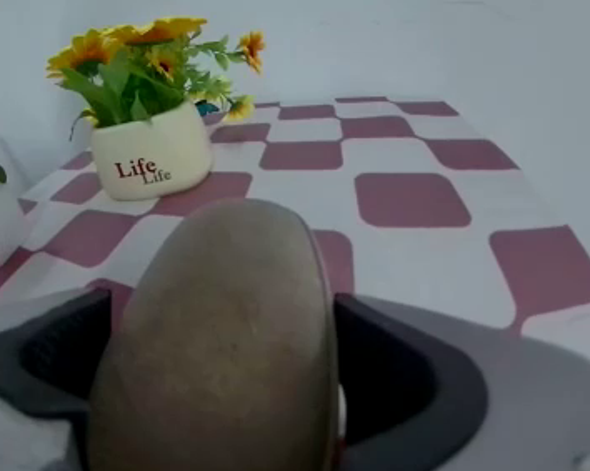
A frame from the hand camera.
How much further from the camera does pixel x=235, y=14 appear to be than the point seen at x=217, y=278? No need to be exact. 0.22 meters
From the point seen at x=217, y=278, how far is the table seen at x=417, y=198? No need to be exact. 0.17 meters
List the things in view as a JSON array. ["flower pot", "yellow flowers", "checkered tablecloth", "brownish rounded object", "black gripper fingers"]
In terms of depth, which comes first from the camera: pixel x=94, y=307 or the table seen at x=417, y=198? pixel x=94, y=307
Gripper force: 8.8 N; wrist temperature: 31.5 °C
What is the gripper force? 8.8 N
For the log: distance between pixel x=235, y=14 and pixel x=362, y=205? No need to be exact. 0.38 meters
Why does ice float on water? Ice is less dense than liquid water.
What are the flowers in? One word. Pot
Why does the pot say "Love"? It says "Life", not "Love".
